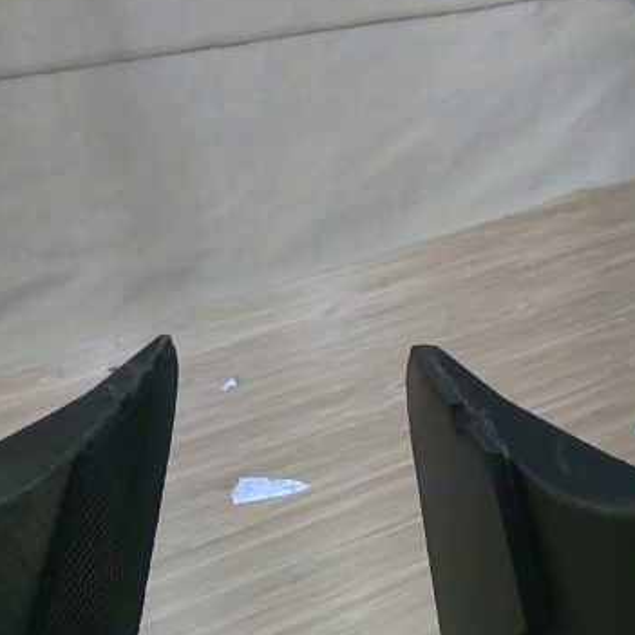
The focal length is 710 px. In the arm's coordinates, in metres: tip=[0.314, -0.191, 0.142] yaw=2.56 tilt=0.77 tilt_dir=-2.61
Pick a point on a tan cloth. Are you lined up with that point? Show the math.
Tan cloth: pixel (71, 82)
Going straight down, the gripper lands at: (164, 252)
Gap right in the picture: about -0.030 m
Gap up in the picture: about 0.060 m
Picture right, in the arm's axes = (cos(yaw), sin(yaw)) = (cos(2.56), sin(2.56)) = (-0.836, 0.549)
Picture up, in the arm's axes = (-sin(yaw), cos(yaw)) = (-0.549, -0.836)
Move = gap right * picture right + gap up * picture up = -0.030 * (-0.836, 0.549) + 0.060 * (-0.549, -0.836) = (-0.008, -0.067) m
Target = tip + move = (0.314, -0.191) + (-0.008, -0.067) = (0.306, -0.258) m
Distance to move = sqrt((-0.008)^2 + (-0.067)^2) = 0.067 m
Lined up (within 0.02 m)? 0.067 >= 0.02, so no
